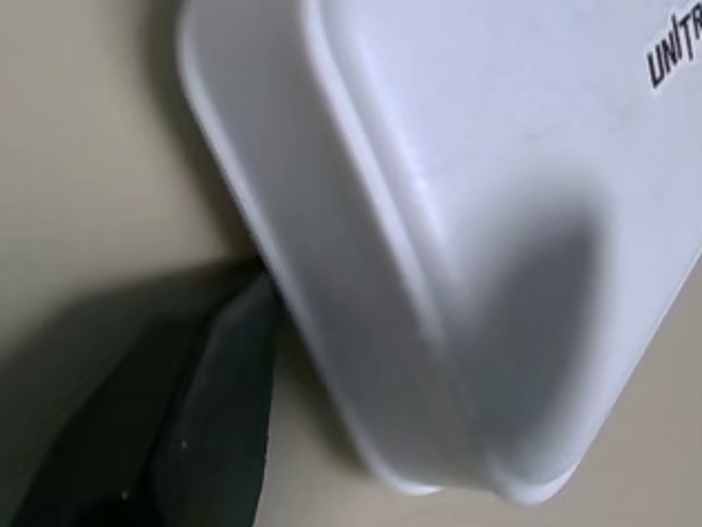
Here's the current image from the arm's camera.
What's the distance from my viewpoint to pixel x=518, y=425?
~12.5cm

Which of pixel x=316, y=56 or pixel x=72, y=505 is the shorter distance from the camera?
pixel x=72, y=505

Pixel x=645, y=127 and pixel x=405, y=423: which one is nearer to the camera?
pixel x=405, y=423

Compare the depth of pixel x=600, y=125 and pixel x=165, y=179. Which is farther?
pixel x=600, y=125

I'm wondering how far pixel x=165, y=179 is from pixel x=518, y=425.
~6.0cm

